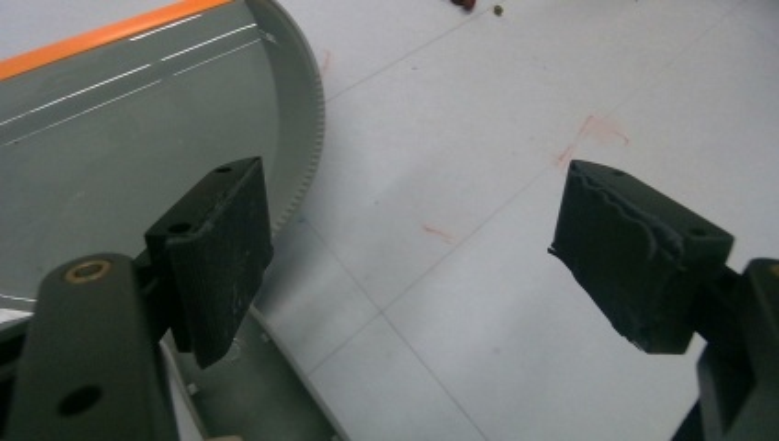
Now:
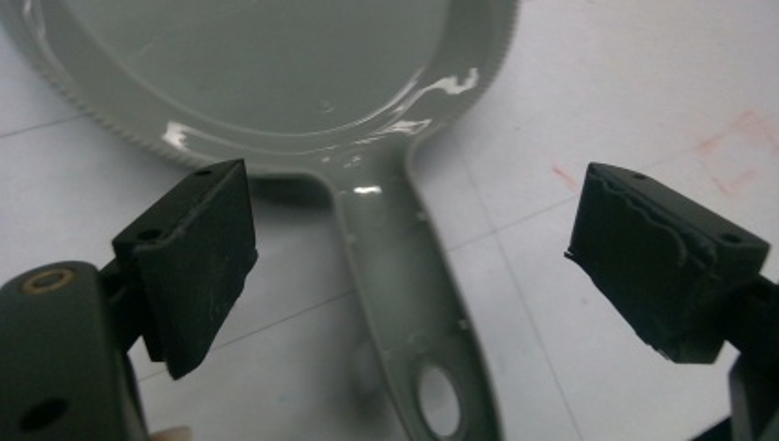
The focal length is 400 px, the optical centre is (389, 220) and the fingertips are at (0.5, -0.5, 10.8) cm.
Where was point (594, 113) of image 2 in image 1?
[448, 163]
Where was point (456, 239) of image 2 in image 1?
[344, 334]
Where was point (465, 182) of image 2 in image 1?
[339, 272]
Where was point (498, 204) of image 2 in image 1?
[379, 283]
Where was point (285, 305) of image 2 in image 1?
out of view
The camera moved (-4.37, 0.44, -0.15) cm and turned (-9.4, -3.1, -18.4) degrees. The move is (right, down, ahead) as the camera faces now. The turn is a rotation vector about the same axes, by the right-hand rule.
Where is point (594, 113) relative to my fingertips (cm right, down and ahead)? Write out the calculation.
In image 1: (448, 163)
Lens distortion: small
With the camera's turn undone = (448, 163) rotated by (9.4, 3.1, 18.4) degrees = (499, 120)
Shift in x = 499 - 594 = -95 px
Pixels from centre = 499 - 389 = 110 px
Depth = (focal length * move right - pixels from centre * move ahead) / shift = (400 * (-4.37) - 110 * (-0.15)) / (-95) = (-1748 - (-16.5)) / (-95) = -1731.5 / (-95) = 18.2 cm
Right of the camera ≈ 9.4 cm
Down from the camera ≈ -5.0 cm
Offset = (right, down, depth) - fingertips = (9.4, -5.0, 18.2) - (0.5, -0.5, 10.8) = (8.9, -4.5, 7.4) cm
If I closed now, would that point be between the fingertips? no
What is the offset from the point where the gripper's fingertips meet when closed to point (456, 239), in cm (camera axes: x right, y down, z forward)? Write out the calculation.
In image 1: (344, 334)
Lens distortion: small
With the camera's turn undone = (344, 334) rotated by (9.4, 3.1, 18.4) degrees = (344, 250)
Shift in x = 344 - 456 = -112 px
Pixels from centre = 344 - 389 = -45 px
Depth = (focal length * move right - pixels from centre * move ahead) / shift = (400 * (-4.37) - (-45) * (-0.15)) / (-112) = (-1748 - 6.75) / (-112) = -1754.75 / (-112) = 15.7 cm
Right of the camera = (x - centre x) * depth / focal length = (456 - 389) * 15.7 / 400 = 2.6 cm
Down from the camera = (y - centre y) * depth / focal length = (239 - 220) * 15.7 / 400 = 0.7 cm
Offset = (right, down, depth) - fingertips = (2.6, 0.7, 15.7) - (0.5, -0.5, 10.8) = (2.1, 1.2, 4.9) cm
If I closed now, would that point be between the fingertips? no
